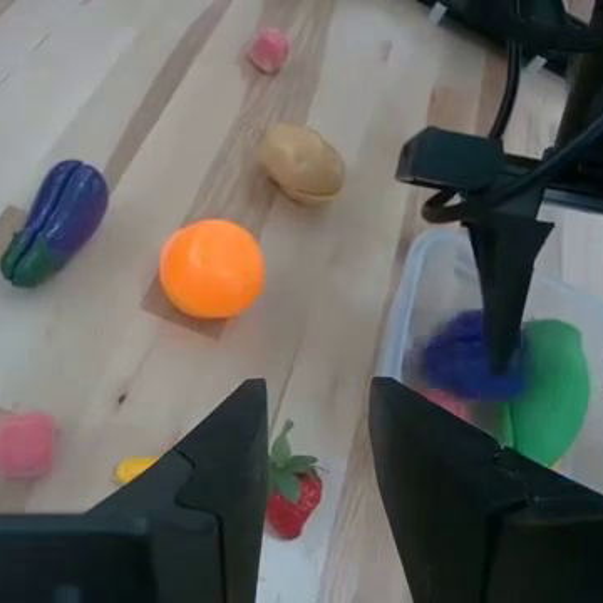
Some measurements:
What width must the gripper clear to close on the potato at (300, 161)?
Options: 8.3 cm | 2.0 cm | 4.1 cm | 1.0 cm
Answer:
4.1 cm
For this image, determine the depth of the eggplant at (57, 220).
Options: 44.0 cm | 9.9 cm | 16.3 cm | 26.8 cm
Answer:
26.8 cm
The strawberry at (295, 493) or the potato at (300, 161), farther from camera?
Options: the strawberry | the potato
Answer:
the potato
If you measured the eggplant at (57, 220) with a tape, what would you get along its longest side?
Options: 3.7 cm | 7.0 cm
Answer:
7.0 cm
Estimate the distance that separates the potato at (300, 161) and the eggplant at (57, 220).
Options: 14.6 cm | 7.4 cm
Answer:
14.6 cm
